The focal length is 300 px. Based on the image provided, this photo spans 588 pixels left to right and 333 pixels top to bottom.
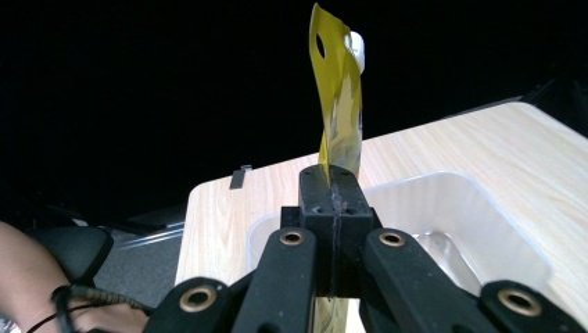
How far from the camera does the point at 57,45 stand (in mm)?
796

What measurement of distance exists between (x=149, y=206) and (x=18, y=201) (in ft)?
1.447

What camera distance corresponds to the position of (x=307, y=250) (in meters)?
0.067

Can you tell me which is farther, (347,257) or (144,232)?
(144,232)

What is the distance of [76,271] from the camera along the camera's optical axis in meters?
0.376

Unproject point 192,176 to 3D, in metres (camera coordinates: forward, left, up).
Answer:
(1.119, 0.377, -0.039)

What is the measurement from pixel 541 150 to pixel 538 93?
1.001 m

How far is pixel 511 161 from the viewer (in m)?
0.425

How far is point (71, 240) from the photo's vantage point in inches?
16.14

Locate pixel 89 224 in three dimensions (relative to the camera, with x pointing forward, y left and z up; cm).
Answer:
(123.3, 84.1, -23.8)

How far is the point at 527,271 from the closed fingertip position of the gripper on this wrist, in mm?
246

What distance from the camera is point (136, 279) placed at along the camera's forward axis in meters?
1.188

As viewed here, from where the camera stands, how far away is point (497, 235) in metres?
0.279

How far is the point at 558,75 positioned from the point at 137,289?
178.7 centimetres

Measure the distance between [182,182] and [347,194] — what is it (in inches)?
44.63

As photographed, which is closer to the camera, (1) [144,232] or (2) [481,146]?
(2) [481,146]

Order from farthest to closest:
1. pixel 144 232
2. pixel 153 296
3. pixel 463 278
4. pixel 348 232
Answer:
pixel 144 232 → pixel 153 296 → pixel 463 278 → pixel 348 232

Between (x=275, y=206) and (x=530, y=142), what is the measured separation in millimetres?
393

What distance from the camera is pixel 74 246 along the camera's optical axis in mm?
404

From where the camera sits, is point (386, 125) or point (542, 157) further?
point (386, 125)

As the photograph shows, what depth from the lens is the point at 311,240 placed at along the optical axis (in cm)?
7.0

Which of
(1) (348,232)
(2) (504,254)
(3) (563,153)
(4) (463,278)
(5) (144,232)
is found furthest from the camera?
(5) (144,232)

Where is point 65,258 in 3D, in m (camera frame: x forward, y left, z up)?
(0.389, 0.297, -0.120)

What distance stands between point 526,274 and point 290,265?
28.2 centimetres

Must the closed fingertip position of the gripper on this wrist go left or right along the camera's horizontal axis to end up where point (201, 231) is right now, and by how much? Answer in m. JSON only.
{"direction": "left", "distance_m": 0.146}

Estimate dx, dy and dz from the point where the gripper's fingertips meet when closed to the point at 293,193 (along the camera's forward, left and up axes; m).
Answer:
(0.356, 0.009, -0.036)

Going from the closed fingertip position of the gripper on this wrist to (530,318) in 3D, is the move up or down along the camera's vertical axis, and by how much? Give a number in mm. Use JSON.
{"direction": "down", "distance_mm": 18}
